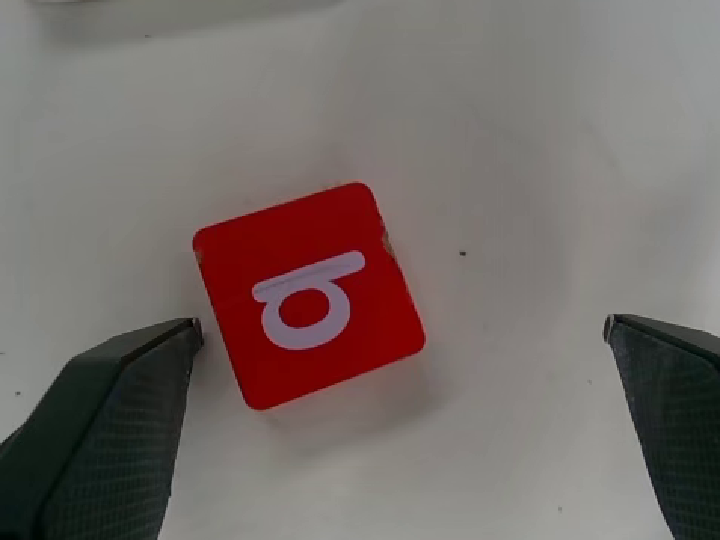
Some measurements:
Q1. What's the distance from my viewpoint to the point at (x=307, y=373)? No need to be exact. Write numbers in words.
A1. nine centimetres

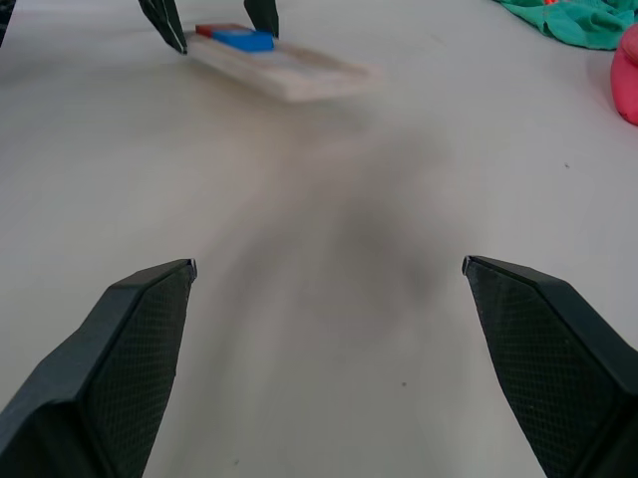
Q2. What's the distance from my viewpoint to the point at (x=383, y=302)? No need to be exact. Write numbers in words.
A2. sixteen centimetres

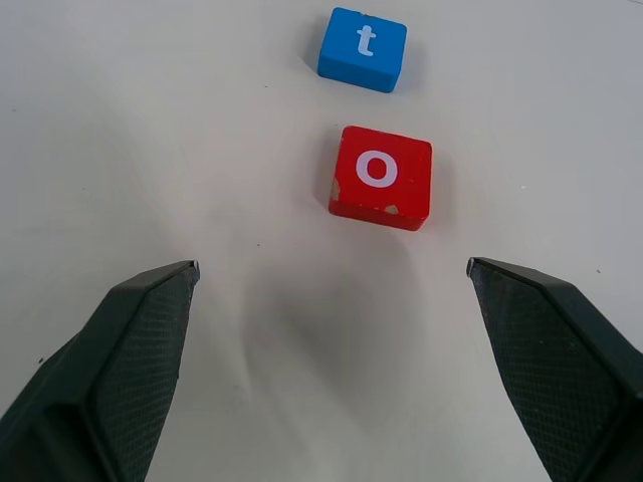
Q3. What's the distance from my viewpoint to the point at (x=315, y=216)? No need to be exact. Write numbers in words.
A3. thirteen centimetres

